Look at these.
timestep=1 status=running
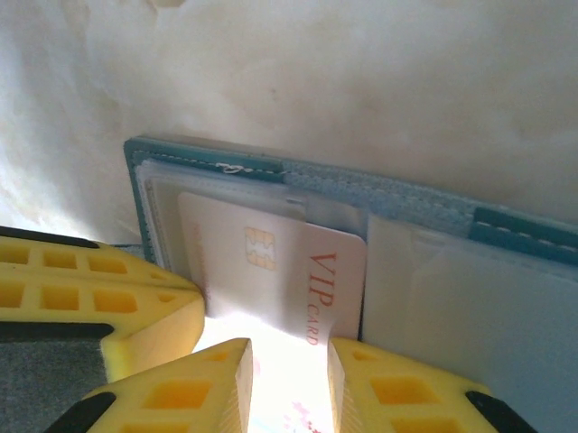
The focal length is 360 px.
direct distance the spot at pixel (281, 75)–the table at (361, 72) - 1.8 cm
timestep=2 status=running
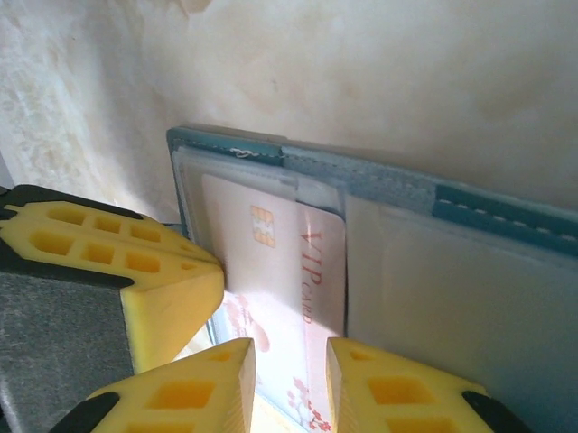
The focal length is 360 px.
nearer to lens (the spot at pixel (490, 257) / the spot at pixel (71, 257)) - The spot at pixel (490, 257)
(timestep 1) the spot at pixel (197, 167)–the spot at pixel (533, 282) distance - 8.0 cm
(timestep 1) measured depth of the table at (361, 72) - 6.8 cm
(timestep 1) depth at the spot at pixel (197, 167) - 9.6 cm
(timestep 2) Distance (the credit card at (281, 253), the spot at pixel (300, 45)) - 5.4 cm
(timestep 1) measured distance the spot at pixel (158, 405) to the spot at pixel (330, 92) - 7.0 cm
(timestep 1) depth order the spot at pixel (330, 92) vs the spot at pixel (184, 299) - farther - The spot at pixel (184, 299)
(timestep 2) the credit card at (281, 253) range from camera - 10.2 cm
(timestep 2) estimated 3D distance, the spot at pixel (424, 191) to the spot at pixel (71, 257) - 8.9 cm
